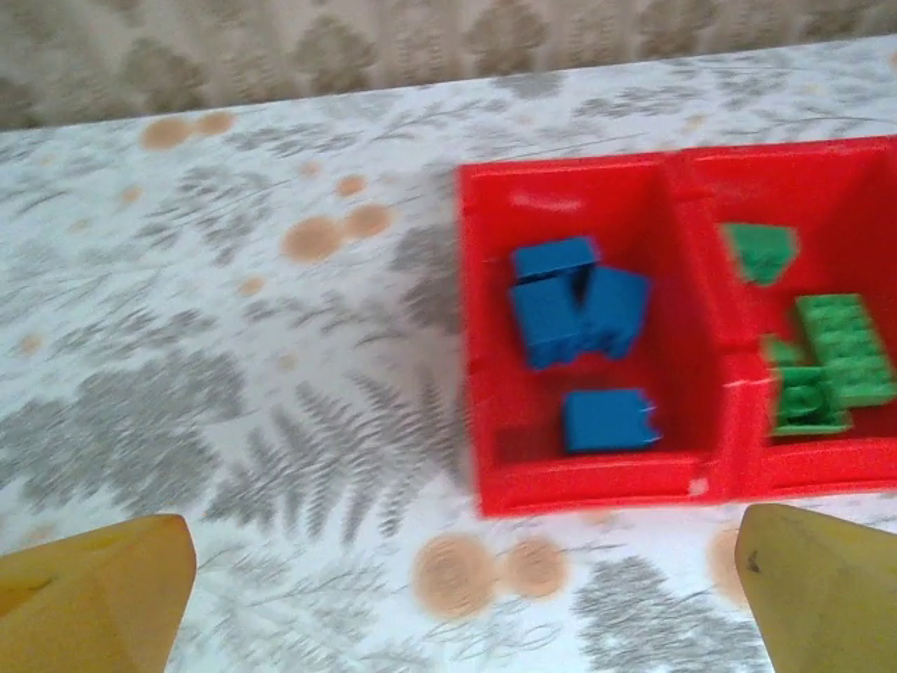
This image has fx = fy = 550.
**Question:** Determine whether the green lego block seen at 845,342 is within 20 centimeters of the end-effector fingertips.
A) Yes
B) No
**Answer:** B)

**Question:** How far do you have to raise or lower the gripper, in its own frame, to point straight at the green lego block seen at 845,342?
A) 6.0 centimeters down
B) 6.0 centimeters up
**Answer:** A)

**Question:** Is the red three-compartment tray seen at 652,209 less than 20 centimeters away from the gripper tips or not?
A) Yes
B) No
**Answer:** B)

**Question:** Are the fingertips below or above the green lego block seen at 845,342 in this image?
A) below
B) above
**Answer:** A)

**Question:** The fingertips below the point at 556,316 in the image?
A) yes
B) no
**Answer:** A)

